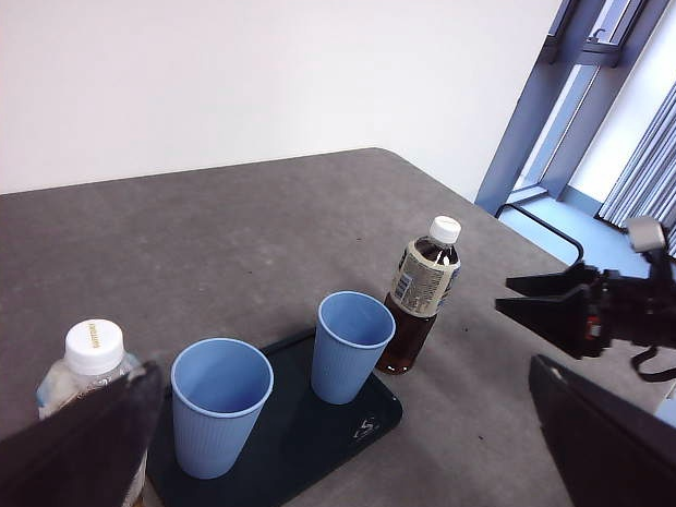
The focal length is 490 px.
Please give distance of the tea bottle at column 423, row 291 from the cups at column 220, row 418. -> approx. 26.0 cm
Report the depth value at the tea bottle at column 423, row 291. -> approx. 55.0 cm
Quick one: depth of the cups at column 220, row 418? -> approx. 39.3 cm
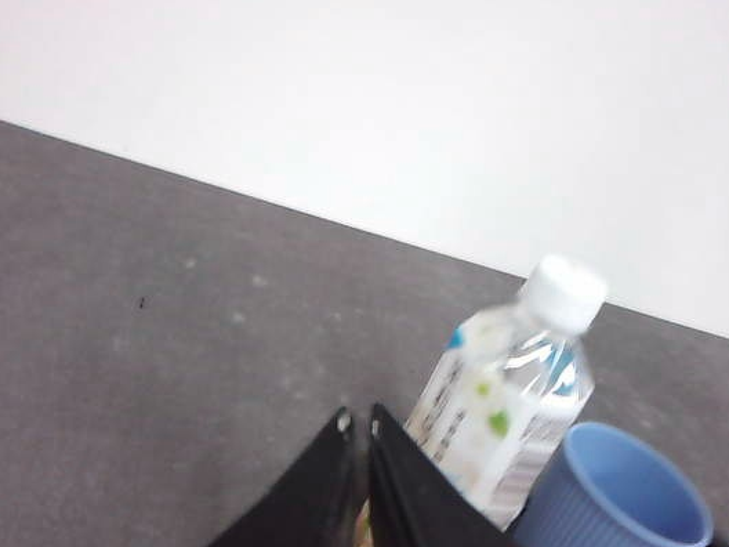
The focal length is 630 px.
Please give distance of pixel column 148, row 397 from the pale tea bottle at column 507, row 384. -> approx. 25.9 cm
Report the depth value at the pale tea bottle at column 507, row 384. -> approx. 25.4 cm
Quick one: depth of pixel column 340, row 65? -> approx. 70.3 cm
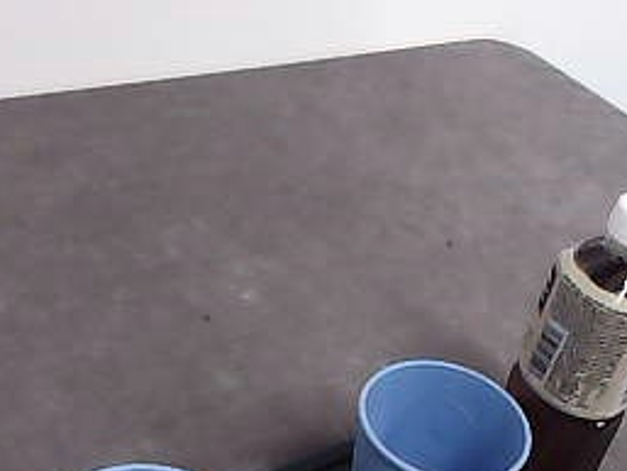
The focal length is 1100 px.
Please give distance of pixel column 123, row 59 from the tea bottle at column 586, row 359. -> approx. 55.7 cm
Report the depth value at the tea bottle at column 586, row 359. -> approx. 54.1 cm
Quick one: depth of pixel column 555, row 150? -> approx. 105.1 cm
